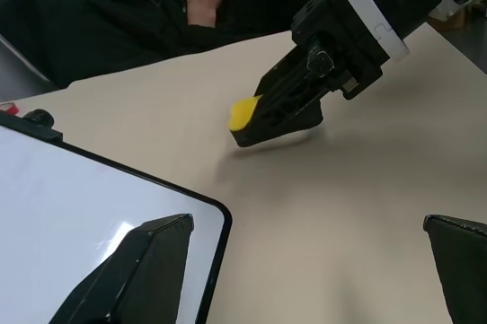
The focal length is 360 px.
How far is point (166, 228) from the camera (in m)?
0.084
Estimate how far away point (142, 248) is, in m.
0.072
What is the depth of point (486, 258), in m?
0.075
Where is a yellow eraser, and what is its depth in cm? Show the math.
Pixel: (242, 111)
Edges: (232, 131), (247, 98)
Size in the image = √((247 − 232)² + (131 − 98)²) = 36 px
Physical size ≈ 2.9 cm
Depth = focal length × physical size ÷ size in the image = 360 × 2.9 ÷ 36 = 29.0 cm
